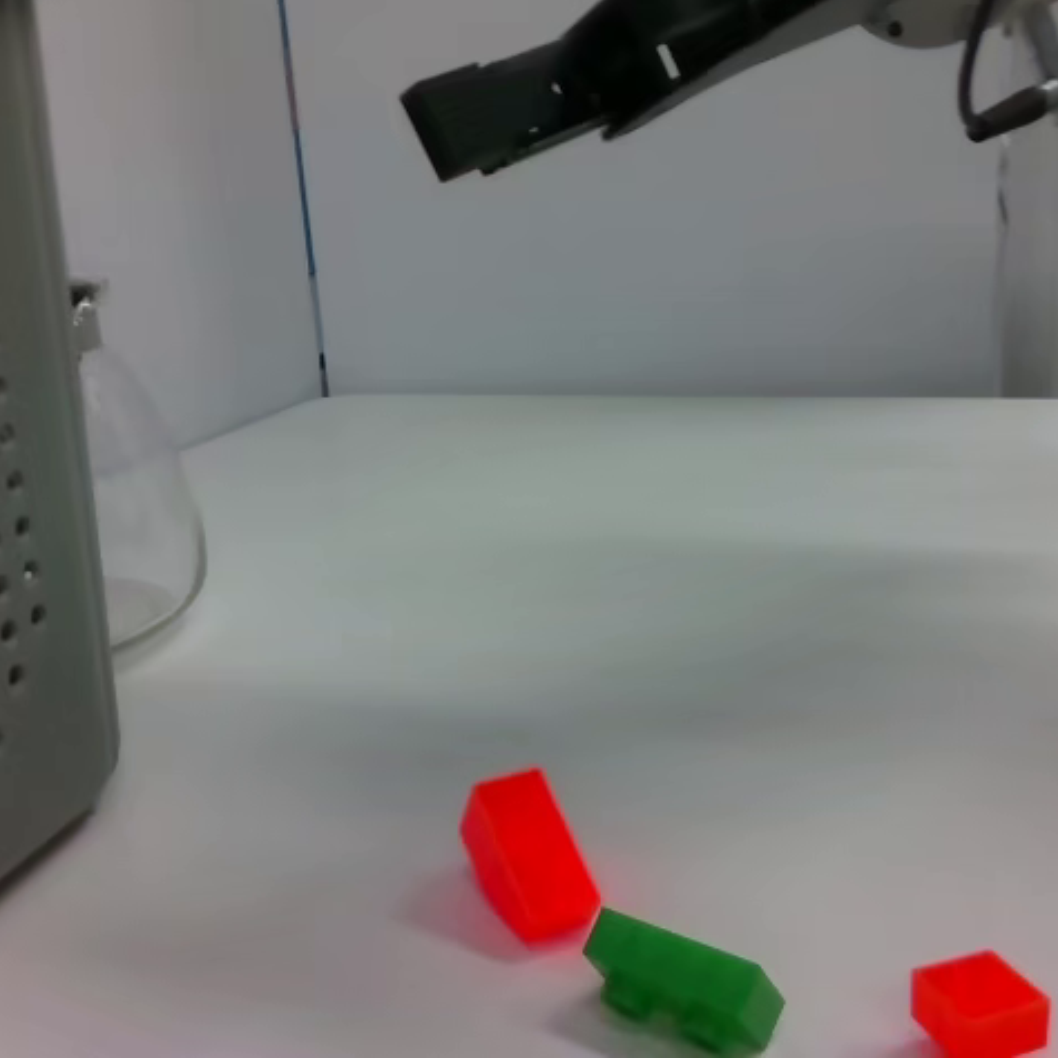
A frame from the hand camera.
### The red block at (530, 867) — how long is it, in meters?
roughly 0.033 meters

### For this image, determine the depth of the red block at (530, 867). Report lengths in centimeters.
roughly 27.2 centimeters

